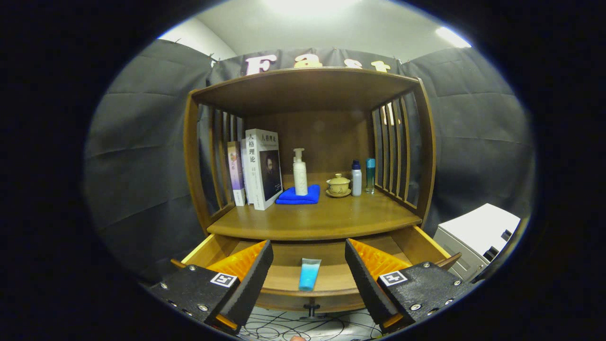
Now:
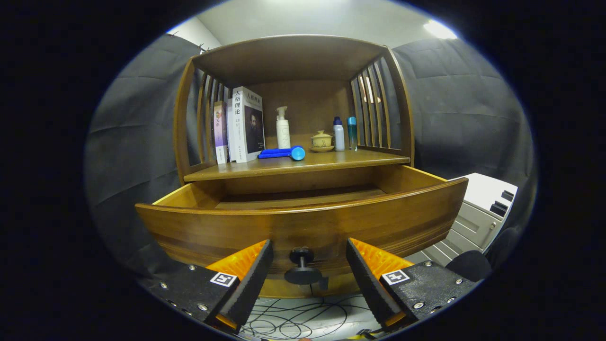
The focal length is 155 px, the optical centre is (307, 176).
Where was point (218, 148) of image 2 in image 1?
[236, 191]
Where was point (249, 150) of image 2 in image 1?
[266, 198]
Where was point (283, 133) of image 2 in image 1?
[300, 177]
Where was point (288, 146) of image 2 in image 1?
[304, 190]
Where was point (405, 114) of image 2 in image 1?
[426, 175]
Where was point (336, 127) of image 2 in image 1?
[354, 172]
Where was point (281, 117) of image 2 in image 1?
[298, 160]
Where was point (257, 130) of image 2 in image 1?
[274, 173]
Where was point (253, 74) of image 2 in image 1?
[266, 107]
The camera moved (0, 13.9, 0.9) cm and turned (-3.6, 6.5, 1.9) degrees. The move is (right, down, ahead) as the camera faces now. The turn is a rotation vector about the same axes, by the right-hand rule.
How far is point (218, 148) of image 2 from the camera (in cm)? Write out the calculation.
In image 1: (236, 191)
Lens distortion: too large to triangulate
Depth by eye ≈ 43.2 cm
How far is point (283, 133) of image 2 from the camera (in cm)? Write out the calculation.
In image 1: (300, 177)
Lens distortion: too large to triangulate
Depth by eye ≈ 50.2 cm
